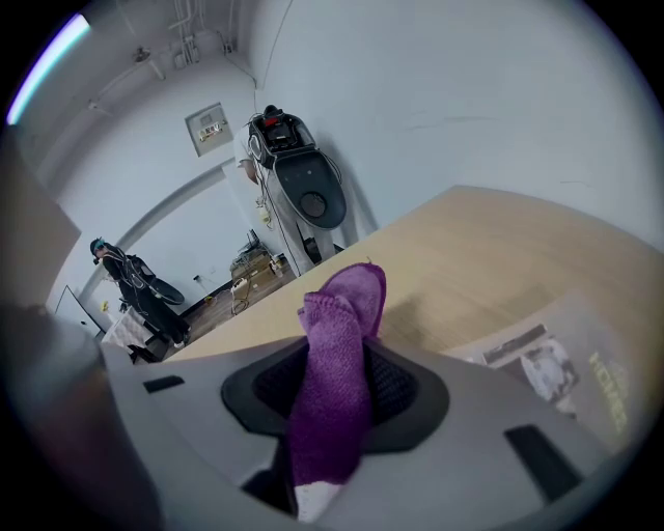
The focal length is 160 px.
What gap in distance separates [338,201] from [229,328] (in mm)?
785

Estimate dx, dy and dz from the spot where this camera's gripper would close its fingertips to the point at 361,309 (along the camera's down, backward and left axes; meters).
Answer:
(-0.016, -0.009, -0.028)

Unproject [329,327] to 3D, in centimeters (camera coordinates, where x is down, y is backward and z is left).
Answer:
(4.0, -9.1, 0.3)

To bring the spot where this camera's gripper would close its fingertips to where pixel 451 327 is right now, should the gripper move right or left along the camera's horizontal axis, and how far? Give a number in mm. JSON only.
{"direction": "right", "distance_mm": 128}

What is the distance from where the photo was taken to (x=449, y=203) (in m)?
0.346

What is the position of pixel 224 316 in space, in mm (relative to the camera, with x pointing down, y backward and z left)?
(666, -1579, 1309)

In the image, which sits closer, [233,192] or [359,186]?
[359,186]

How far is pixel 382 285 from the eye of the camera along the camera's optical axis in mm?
129

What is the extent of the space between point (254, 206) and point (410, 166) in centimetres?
195.2

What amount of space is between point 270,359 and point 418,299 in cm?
17.2

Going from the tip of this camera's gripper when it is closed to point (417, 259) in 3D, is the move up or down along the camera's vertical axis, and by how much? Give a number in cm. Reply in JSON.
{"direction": "up", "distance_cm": 5.5}

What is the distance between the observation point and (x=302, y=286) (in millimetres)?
267

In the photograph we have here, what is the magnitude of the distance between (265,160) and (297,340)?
0.913m

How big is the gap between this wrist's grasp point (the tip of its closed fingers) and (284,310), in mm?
146

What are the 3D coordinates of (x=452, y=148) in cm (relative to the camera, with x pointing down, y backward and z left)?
(-37.2, -37.6, -39.2)

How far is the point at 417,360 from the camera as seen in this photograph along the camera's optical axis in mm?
65

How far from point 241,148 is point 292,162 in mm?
529

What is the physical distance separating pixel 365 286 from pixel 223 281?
2.563 m

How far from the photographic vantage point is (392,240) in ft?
0.973

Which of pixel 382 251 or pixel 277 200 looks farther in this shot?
pixel 277 200

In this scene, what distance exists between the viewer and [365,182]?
0.874 metres

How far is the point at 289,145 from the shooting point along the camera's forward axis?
74.1 cm

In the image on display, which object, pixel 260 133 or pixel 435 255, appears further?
pixel 260 133

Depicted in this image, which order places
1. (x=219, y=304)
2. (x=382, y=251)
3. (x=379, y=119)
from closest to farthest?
1. (x=382, y=251)
2. (x=379, y=119)
3. (x=219, y=304)

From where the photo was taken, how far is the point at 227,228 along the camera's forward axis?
185.7cm

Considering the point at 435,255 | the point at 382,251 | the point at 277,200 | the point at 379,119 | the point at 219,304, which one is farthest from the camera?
the point at 219,304

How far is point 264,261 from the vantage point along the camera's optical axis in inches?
76.07
